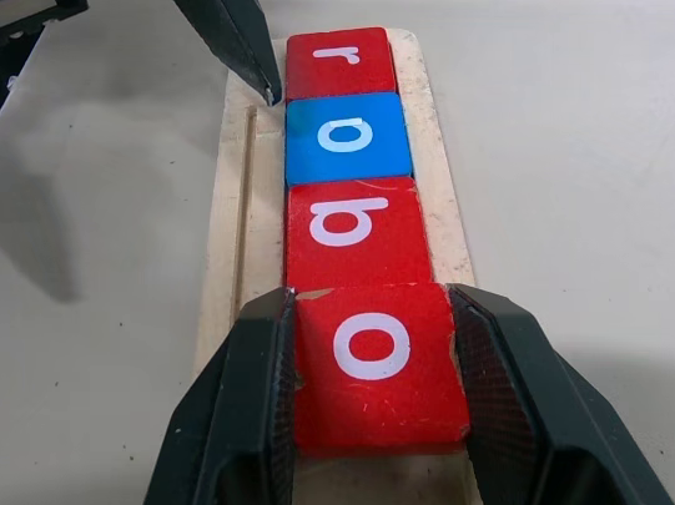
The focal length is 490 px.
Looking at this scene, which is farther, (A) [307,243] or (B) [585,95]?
(B) [585,95]

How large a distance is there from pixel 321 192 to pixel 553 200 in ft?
0.193

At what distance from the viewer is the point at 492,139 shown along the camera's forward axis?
0.138 metres

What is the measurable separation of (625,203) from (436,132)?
0.167 feet

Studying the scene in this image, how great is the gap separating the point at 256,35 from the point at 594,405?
0.327 ft

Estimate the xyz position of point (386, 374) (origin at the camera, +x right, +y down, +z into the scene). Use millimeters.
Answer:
(8, 21, 86)

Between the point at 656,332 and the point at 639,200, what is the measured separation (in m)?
0.037

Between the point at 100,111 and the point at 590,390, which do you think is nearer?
the point at 590,390

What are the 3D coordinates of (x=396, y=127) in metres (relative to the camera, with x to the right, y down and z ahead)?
(0.015, -0.032, 0.128)

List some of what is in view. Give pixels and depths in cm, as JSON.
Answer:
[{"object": "wooden tray", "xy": [236, 238], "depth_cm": 12.0}]

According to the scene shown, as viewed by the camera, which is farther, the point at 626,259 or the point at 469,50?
the point at 469,50

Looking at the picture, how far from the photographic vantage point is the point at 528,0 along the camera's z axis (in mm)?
175

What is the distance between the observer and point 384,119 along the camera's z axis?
13.0cm

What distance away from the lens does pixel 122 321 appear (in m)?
0.112

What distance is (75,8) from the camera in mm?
138

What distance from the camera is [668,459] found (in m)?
0.091

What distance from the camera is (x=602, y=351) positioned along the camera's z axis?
0.338ft

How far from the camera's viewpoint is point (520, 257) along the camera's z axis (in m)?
0.117
